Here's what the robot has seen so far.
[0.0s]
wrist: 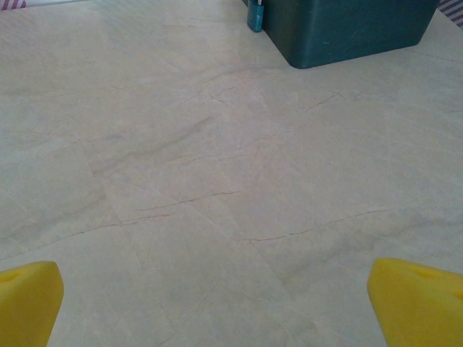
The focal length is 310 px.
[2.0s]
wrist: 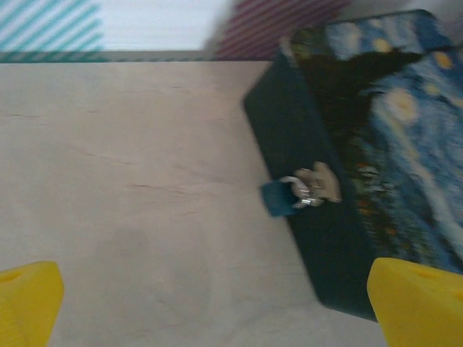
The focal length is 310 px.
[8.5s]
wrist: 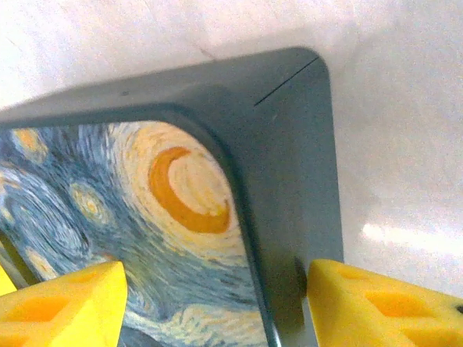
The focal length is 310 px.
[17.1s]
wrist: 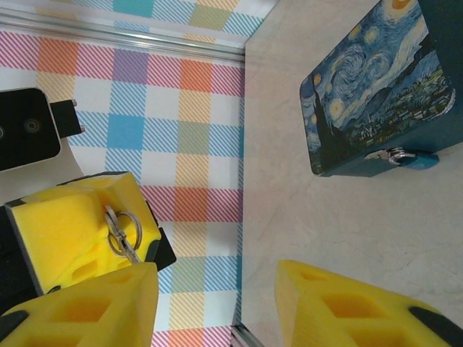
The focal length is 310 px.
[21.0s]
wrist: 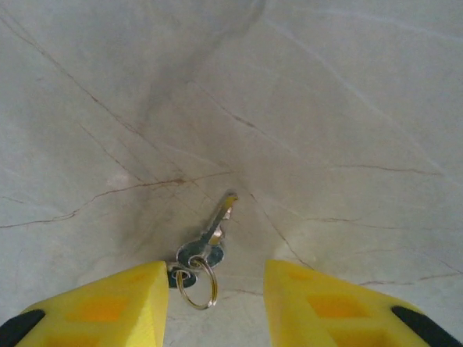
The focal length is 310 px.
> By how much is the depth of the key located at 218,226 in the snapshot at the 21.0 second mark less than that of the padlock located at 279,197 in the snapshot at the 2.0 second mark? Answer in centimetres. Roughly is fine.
12 centimetres
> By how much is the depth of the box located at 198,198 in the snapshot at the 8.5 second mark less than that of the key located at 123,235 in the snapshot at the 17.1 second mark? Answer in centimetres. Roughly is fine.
4 centimetres
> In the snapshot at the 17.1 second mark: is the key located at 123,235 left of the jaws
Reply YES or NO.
YES
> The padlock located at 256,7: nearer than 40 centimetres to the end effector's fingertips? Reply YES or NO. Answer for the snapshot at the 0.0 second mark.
YES
